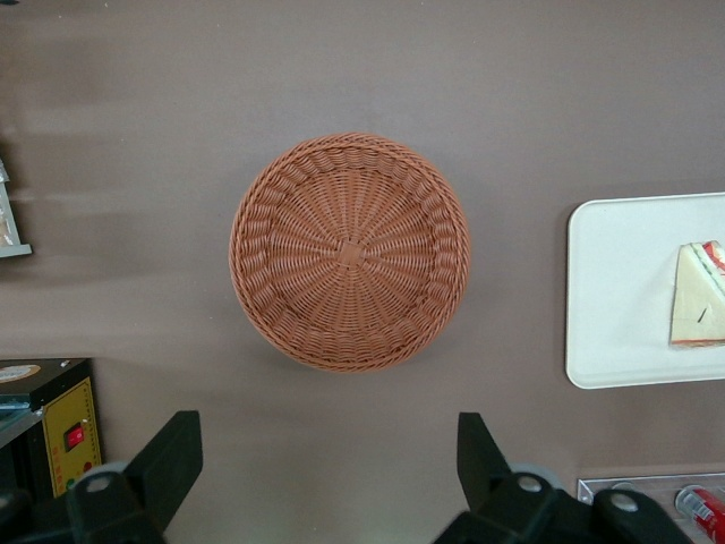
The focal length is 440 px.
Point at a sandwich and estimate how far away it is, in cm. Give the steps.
Pixel: (699, 297)
Endpoints: (697, 243), (697, 345)
Apparent size = 345 - 243 = 102 px
Actual size ≈ 14.5 cm
Distance = focal length * actual size / apparent size = 440 * 14.5 / 102 = 62.5 cm
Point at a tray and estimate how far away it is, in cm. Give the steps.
Pixel: (617, 295)
Endpoints: (645, 197), (645, 383)
Apparent size = 383 - 197 = 186 px
Actual size ≈ 26.5 cm
Distance = focal length * actual size / apparent size = 440 * 26.5 / 186 = 62.7 cm
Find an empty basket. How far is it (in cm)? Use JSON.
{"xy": [349, 253], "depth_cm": 57.6}
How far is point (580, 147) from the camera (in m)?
0.57
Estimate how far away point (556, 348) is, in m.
0.62
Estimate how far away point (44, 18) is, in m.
0.53
